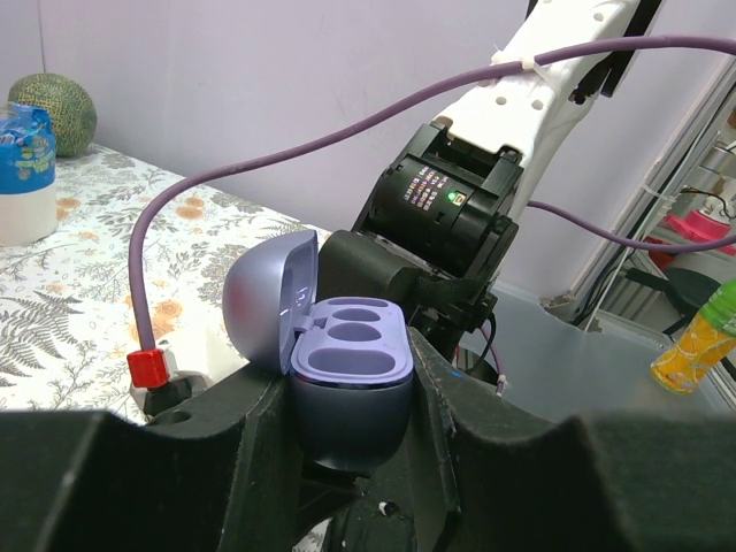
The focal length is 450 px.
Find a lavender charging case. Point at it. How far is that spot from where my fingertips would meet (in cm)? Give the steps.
Where the fingertips would meet: at (354, 334), depth ≈ 14.9 cm
Lavender charging case: at (340, 350), depth ≈ 9.9 cm
Forward = object depth - fingertip depth = 9.9 - 14.9 = -5.0 cm
Right of the fingertips ≈ -0.3 cm
Down from the fingertips ≈ -0.3 cm
Distance = √(forward² + right² + down²) = √((-5.0)² + (-0.3)² + (-0.3)²) = 5.0 cm
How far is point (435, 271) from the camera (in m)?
0.26
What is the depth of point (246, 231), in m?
0.70
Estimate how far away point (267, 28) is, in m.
0.70
